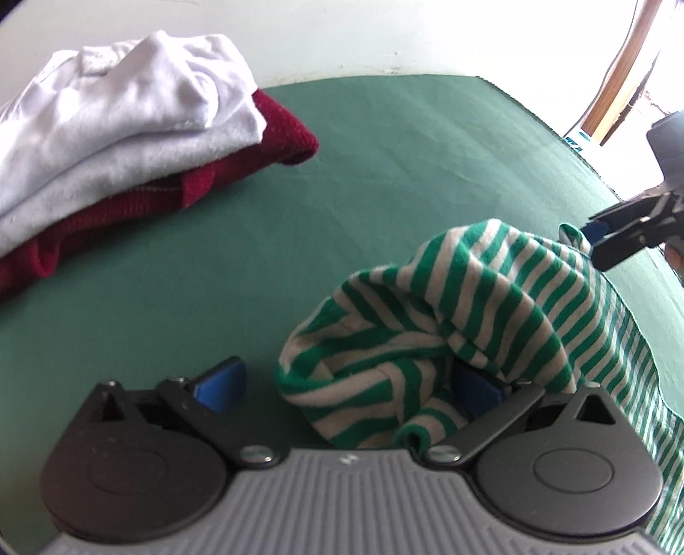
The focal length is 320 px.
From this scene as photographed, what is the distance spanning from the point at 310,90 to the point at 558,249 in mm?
302

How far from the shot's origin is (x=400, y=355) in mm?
123

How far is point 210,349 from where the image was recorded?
0.145 m

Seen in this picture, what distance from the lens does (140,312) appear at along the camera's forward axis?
146mm

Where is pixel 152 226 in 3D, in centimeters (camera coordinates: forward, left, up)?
(17.5, 13.0, 3.9)

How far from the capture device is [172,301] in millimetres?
154

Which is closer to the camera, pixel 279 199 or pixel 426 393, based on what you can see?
pixel 426 393

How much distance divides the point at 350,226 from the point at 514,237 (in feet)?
0.342

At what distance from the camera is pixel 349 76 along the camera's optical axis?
0.372 m

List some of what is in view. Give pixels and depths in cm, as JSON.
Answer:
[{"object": "folded dark red knit", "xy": [281, 132], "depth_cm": 19.2}, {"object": "green-covered table", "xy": [385, 150], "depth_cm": 26.3}, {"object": "folded white garment", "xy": [128, 111], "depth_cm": 11.2}, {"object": "green-and-white striped garment", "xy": [470, 295], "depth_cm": 11.1}]

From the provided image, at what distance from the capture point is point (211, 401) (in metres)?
0.105

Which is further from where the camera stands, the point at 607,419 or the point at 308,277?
the point at 308,277

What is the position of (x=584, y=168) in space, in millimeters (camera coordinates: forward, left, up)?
(366, -357, 181)

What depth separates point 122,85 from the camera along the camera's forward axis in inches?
4.23

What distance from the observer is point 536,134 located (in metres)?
0.380

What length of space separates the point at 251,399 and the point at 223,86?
0.163m

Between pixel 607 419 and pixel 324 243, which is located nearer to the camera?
pixel 607 419

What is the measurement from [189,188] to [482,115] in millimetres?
384
